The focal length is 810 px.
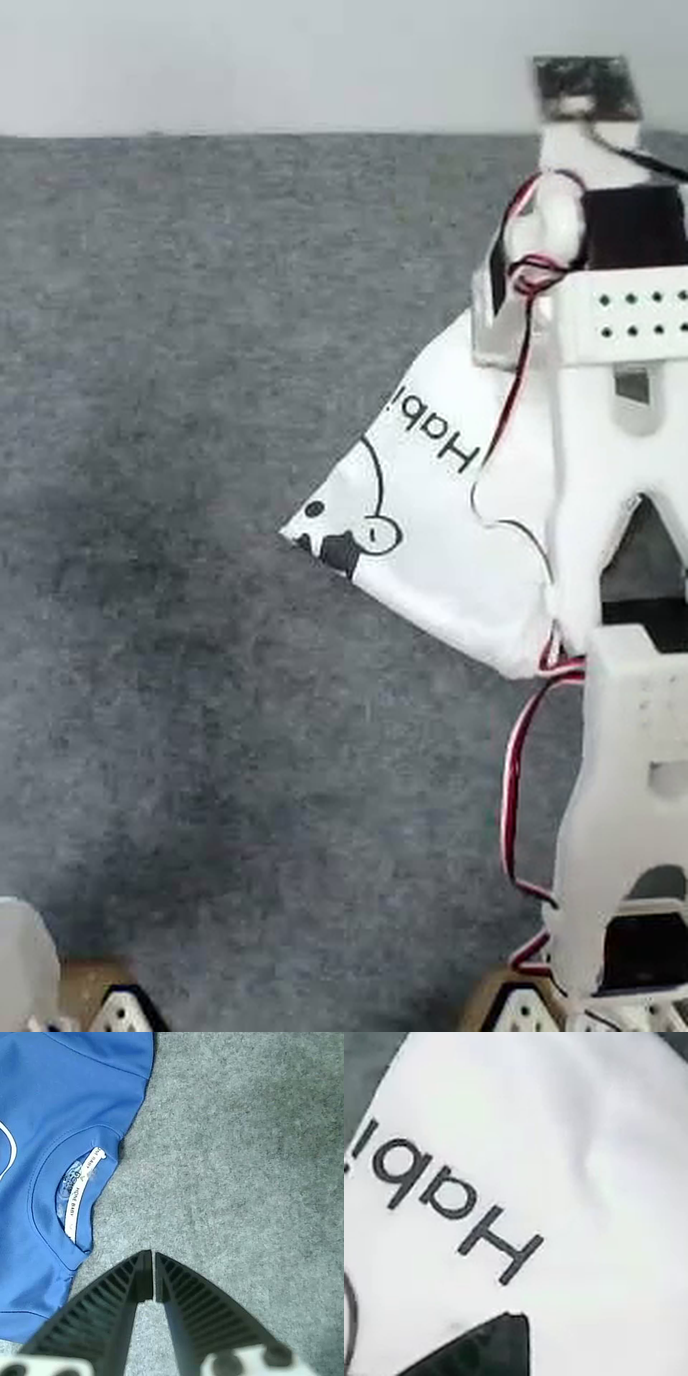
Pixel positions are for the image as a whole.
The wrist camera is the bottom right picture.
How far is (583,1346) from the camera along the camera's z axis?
219mm

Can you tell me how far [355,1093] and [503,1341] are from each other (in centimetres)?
13.1

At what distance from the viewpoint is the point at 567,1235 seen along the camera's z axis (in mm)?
215

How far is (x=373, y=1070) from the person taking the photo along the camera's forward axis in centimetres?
23.4

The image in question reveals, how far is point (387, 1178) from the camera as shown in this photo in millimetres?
225

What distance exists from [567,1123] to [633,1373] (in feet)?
0.228

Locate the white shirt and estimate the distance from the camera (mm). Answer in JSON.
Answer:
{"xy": [606, 1318], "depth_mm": 216}

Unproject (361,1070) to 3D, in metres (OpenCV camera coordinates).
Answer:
(-0.044, -0.038, 0.234)

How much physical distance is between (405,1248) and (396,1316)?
20 mm

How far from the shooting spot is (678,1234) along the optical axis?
20.9cm

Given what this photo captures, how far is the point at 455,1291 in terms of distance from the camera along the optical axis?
0.226 meters

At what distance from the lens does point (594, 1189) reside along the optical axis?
0.212m

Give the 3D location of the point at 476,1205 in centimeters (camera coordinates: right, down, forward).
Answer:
(-1.1, 0.0, 22.1)

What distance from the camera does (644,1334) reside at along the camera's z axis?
21.5cm

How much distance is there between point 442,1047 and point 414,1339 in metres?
0.082
